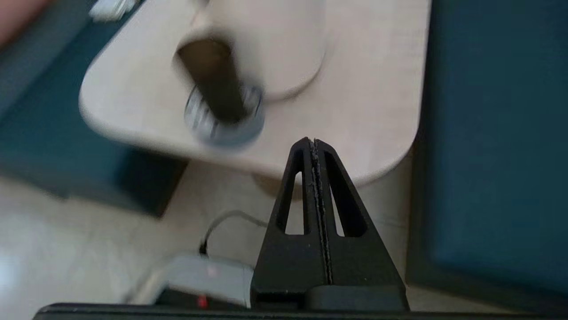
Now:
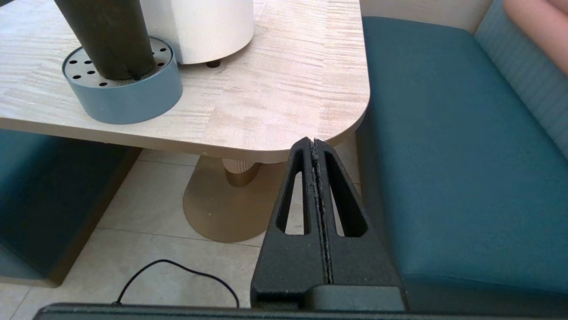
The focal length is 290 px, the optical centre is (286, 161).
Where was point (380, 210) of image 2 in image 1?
[424, 198]
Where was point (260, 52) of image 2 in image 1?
[327, 75]
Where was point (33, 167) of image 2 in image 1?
hidden
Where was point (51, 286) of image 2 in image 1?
[155, 217]
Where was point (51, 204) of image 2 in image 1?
[154, 163]
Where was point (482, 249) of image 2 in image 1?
[513, 248]
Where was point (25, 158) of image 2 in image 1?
hidden
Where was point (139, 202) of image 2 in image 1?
hidden
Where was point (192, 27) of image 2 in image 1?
[273, 71]
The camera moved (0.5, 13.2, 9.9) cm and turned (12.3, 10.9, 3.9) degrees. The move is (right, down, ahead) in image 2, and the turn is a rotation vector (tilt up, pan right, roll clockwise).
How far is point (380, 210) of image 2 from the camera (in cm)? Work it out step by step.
Same point in image 1: (424, 198)
Lens distortion: small
Without the rotation = (424, 198) rotated by (-12.3, -10.9, -3.9) degrees = (370, 252)
Parallax in y = 252 - 210 = 42 px
Pixels from centre = 252 - 161 = 91 px
Depth = (focal length * move down - pixels from centre * move ahead) / parallax = (290 * 13.2 - 91 * 9.9) / 42 = (3828 - 900.9) / 42 = 2927.1 / 42 = 69.7 cm
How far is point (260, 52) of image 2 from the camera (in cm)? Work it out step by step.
Same point in image 1: (327, 75)
Lens distortion: small
Without the rotation = (327, 75) rotated by (-12.3, -10.9, -3.9) degrees = (267, 139)
Parallax in y = 139 - 52 = 87 px
Pixels from centre = 139 - 161 = -22 px
Depth = (focal length * move down - pixels from centre * move ahead) / parallax = (290 * 13.2 - (-22) * 9.9) / 87 = (3828 - (-217.8)) / 87 = 4045.8 / 87 = 46.5 cm
